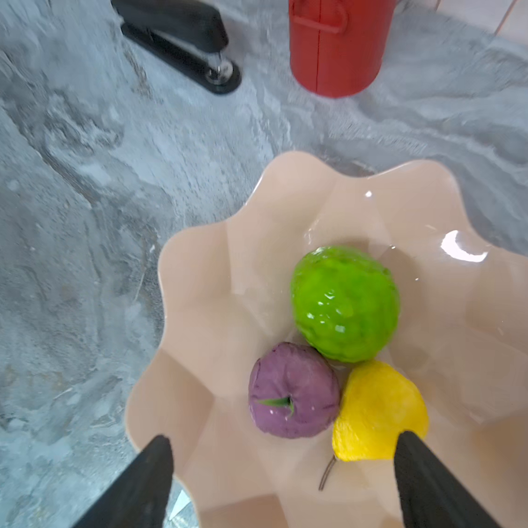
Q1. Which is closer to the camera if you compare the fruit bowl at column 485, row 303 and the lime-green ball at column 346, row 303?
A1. The lime-green ball.

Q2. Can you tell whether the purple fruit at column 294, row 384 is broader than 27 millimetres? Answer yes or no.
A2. Yes.

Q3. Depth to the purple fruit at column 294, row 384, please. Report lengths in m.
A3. About 0.179 metres.

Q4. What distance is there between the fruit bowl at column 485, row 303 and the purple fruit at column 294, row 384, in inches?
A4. About 5.2 inches.

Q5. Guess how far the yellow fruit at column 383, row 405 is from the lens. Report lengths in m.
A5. About 0.178 metres.

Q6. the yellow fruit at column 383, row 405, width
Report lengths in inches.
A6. About 1.9 inches.

